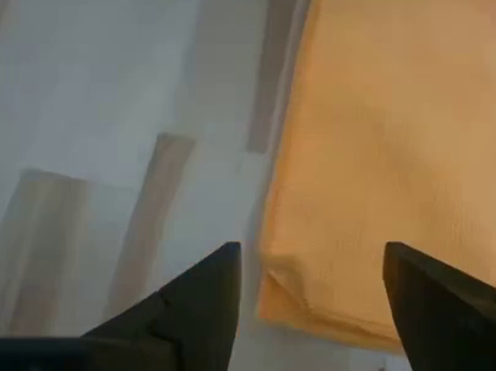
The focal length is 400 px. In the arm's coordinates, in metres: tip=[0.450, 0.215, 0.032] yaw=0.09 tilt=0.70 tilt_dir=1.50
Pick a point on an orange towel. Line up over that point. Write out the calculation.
Orange towel: pixel (474, 145)
Spot straight below the gripper: (287, 274)
Gap right in the picture ~ 0.086 m
Gap up in the picture ~ 0.059 m
Picture right, in the arm's axes = (cos(yaw), sin(yaw)) = (cos(0.09), sin(0.09)) = (0.996, 0.090)
Picture up, in the arm's axes = (-sin(yaw), cos(yaw)) = (-0.090, 0.996)
Move = gap right * picture right + gap up * picture up = 0.086 * (0.996, 0.090) + 0.059 * (-0.090, 0.996) = (0.080, 0.067) m
Target = tip + move = (0.450, 0.215) + (0.080, 0.067) = (0.530, 0.282) m
Length of the move = sqrt(0.080**2 + 0.067**2) = 0.104 m
Lined up before the move (within 0.02 m)? 0.104 >= 0.02, so no
